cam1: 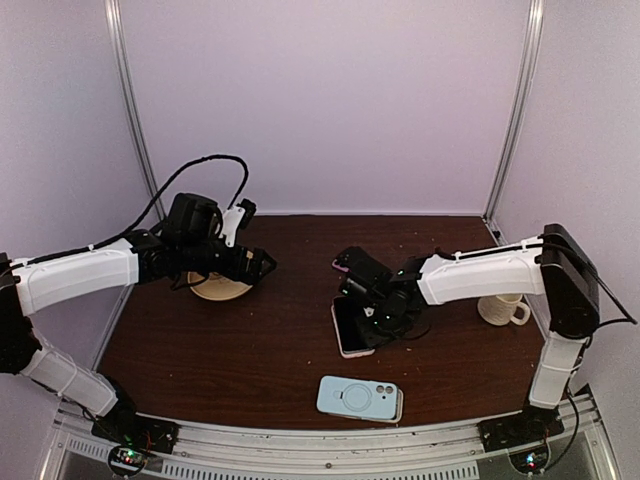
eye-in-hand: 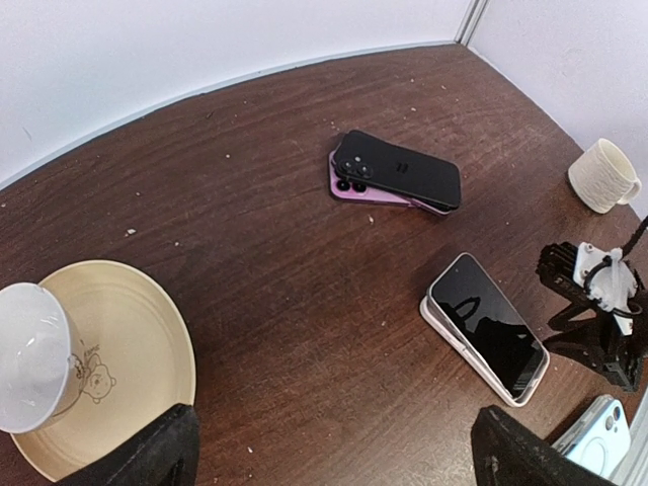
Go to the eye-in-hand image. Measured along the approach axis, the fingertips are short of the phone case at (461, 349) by 16.9cm.
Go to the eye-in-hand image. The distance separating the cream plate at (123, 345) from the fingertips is 24.2cm.
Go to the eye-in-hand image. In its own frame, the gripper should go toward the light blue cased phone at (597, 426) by 26.9cm right and 17.5cm down.
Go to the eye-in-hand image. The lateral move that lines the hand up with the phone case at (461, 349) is 11.6cm right.
